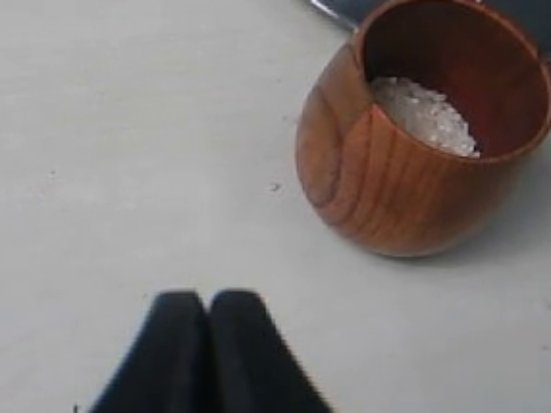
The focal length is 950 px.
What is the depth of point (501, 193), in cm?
31.0
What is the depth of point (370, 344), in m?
0.332
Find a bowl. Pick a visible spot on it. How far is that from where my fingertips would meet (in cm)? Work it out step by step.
Where the fingertips would meet: pixel (209, 365), depth ≈ 12.0 cm
Bowl: pixel (401, 197), depth ≈ 30.0 cm
Forward = object depth − fingertip depth = 30.0 − 12.0 = 18.0 cm
Right of the fingertips ≈ 6.3 cm
Down from the fingertips ≈ -0.5 cm
Straight-line distance = √(forward² + right² + down²) = √(18.0² + 6.3² + (-0.5)²) = 19.1 cm
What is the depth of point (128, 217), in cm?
34.0
